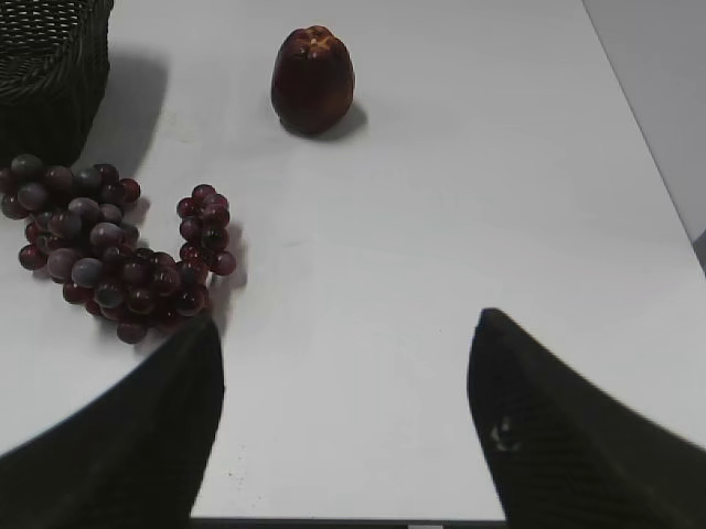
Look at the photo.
I need to know which of point column 184, row 212 and point column 520, row 100 is farther from the camera.

It's point column 520, row 100.

200 millimetres — is point column 184, row 231 closer than that to the camera?

No

What's the depth of point column 122, row 256 in this frame?

Close to 363 millimetres.

